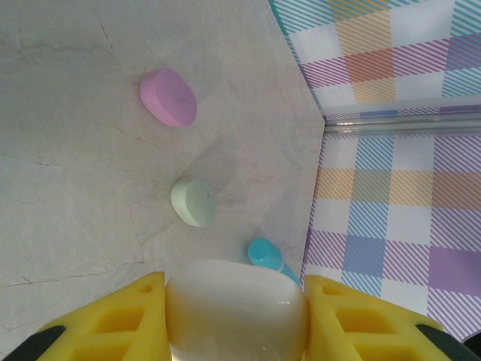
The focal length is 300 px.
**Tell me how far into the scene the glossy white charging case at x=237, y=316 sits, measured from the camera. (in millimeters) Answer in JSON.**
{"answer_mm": 74}

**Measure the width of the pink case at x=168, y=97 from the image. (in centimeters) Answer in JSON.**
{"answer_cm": 5.9}

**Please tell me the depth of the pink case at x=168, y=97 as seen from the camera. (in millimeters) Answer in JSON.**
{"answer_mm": 263}

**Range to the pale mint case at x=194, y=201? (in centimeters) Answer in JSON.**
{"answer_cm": 30.0}

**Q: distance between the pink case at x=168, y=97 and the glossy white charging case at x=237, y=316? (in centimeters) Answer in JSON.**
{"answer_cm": 22.6}

